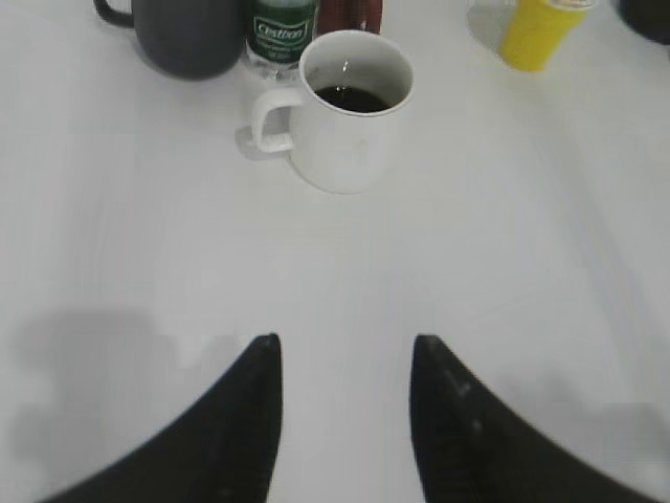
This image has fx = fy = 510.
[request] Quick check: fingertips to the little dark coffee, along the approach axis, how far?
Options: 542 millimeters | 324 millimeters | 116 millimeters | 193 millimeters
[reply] 324 millimeters
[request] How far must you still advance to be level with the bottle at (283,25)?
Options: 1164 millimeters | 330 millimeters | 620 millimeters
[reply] 330 millimeters
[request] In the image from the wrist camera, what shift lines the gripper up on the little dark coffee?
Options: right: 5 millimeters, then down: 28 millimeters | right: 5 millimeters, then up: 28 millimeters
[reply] right: 5 millimeters, then up: 28 millimeters
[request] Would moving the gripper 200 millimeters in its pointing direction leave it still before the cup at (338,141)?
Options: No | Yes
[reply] Yes
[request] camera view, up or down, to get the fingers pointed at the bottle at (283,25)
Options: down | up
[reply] up
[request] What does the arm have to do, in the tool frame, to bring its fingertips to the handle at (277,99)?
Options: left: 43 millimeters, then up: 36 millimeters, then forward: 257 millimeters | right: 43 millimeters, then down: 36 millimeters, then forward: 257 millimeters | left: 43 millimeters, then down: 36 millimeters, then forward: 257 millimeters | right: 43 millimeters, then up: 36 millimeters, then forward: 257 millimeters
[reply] left: 43 millimeters, then up: 36 millimeters, then forward: 257 millimeters
